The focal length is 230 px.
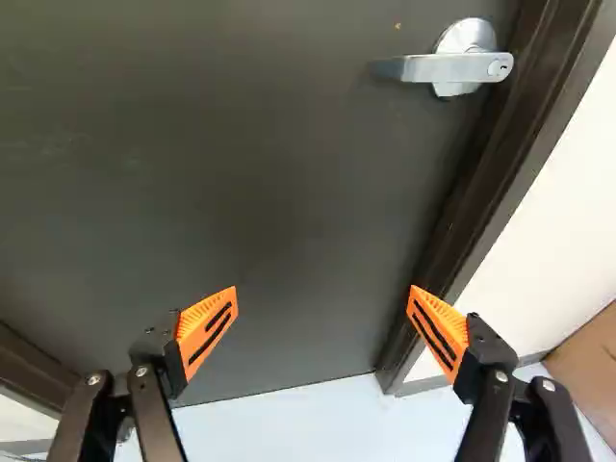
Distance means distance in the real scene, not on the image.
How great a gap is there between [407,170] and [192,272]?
428mm

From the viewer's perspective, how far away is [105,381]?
0.335 ft

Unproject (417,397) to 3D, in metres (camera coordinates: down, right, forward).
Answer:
(0.592, 0.385, 0.866)

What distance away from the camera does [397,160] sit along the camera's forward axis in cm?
36.1

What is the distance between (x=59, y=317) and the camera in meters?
0.466

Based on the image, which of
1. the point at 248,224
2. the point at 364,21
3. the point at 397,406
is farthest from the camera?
the point at 397,406

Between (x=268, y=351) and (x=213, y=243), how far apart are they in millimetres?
431

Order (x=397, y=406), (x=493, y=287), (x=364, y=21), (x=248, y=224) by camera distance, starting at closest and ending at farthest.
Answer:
(x=364, y=21) → (x=248, y=224) → (x=493, y=287) → (x=397, y=406)

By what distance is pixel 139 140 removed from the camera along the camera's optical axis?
285mm

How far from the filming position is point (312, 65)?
267mm

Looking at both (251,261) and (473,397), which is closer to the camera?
(473,397)

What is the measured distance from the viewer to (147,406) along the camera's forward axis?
0.297 feet

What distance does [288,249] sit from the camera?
0.442 m

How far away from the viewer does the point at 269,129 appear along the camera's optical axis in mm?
303

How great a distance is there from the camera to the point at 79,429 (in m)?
0.080

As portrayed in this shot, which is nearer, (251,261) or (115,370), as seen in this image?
(251,261)

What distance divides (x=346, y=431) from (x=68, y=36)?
1.086m

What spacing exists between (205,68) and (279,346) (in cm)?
65.3

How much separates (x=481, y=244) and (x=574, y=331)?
2.912 feet

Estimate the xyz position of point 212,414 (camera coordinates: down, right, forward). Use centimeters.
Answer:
(61.7, -36.6, 81.3)

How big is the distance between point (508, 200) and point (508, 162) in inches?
2.22

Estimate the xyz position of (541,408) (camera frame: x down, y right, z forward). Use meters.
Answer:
(0.070, 0.094, 0.092)
